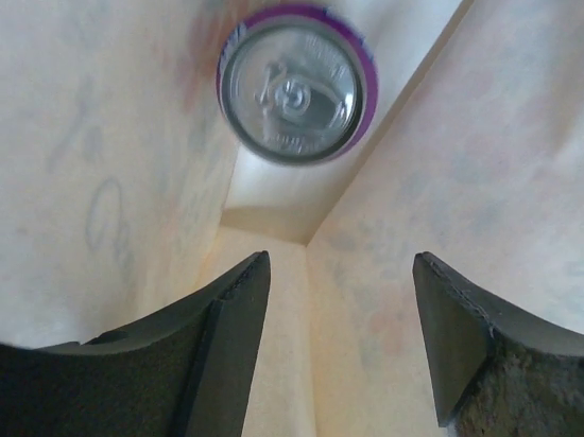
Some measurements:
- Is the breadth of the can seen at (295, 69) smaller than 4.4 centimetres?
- no
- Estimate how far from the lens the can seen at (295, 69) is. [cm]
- approximately 15.2 centimetres
